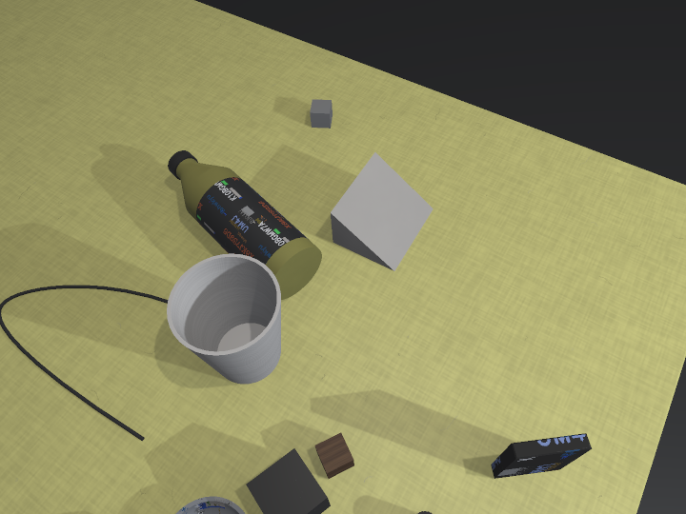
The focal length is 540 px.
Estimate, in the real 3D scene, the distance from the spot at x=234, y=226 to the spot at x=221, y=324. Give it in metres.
0.093 m

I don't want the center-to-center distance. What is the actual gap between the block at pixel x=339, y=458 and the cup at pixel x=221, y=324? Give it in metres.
0.078 m

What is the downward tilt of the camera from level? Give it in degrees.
58°

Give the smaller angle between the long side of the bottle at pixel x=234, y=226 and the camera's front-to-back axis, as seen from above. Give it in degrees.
40°

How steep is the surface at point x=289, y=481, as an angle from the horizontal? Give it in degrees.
0°

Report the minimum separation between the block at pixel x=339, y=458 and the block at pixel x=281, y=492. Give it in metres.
0.010 m

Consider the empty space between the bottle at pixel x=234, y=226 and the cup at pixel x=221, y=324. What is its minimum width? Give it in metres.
0.013 m

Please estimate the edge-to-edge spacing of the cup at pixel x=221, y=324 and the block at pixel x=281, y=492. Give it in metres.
0.073 m

